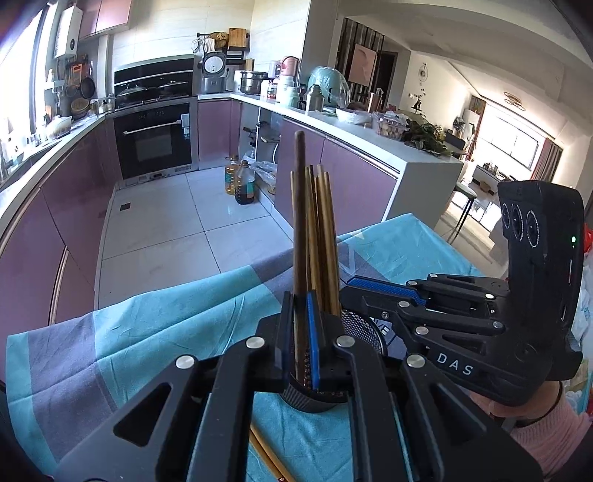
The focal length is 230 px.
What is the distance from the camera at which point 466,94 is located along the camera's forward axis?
399.8 centimetres

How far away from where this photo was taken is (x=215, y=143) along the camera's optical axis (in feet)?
6.778

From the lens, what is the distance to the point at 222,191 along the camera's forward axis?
6.172ft

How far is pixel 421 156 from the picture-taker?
2.445ft

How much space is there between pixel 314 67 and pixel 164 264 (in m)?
1.756

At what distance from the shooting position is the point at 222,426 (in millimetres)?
39

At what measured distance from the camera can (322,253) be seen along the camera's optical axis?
16.8 centimetres

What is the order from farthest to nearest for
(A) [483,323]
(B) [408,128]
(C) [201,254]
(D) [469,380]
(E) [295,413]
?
(C) [201,254] → (B) [408,128] → (E) [295,413] → (A) [483,323] → (D) [469,380]

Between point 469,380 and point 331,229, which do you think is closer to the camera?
point 469,380

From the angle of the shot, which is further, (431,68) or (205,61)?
(431,68)

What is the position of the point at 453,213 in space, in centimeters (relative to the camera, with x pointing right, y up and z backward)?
(223.4, 37.8, -275.9)

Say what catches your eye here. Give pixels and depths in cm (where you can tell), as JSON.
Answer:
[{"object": "cloth", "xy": [148, 334], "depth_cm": 21.1}, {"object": "mesh holder", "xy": [365, 330]}]

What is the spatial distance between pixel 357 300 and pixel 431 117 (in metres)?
5.618

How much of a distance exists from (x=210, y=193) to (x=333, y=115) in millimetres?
1237

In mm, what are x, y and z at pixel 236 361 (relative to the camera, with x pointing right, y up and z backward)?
(-21, -41, -67)

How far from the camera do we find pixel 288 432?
6.61 inches

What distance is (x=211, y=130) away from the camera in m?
1.950

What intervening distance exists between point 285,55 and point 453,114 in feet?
17.374
